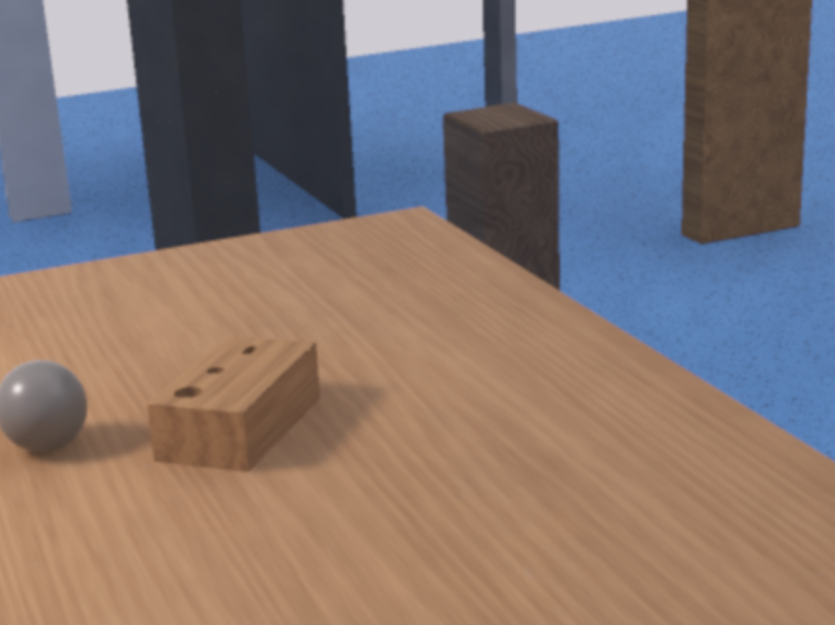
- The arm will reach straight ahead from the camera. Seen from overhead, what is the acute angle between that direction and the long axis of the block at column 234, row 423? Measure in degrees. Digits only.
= 19
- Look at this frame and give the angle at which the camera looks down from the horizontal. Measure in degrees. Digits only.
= 20
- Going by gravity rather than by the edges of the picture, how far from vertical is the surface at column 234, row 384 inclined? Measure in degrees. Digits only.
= 90
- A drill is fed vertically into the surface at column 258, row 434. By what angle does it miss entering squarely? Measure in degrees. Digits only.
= 90
